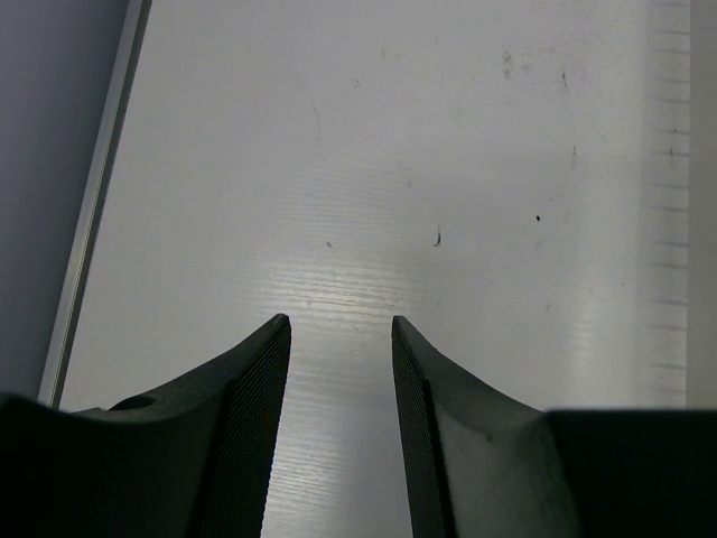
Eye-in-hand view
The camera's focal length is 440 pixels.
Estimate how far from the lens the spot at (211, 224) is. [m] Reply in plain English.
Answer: The spot at (211, 224) lies at roughly 0.285 m from the camera.
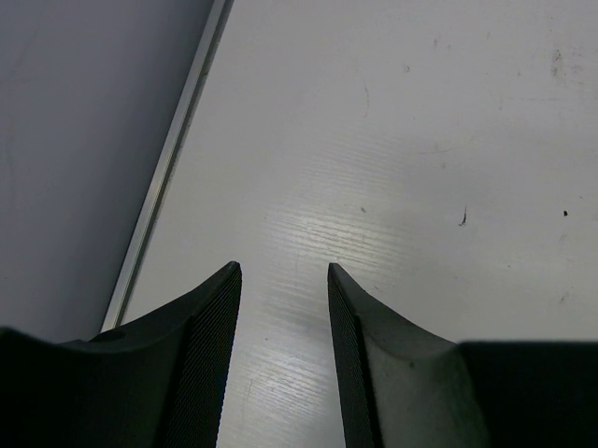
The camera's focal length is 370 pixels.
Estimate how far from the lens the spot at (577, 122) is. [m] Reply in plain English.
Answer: The spot at (577, 122) lies at roughly 0.252 m from the camera.
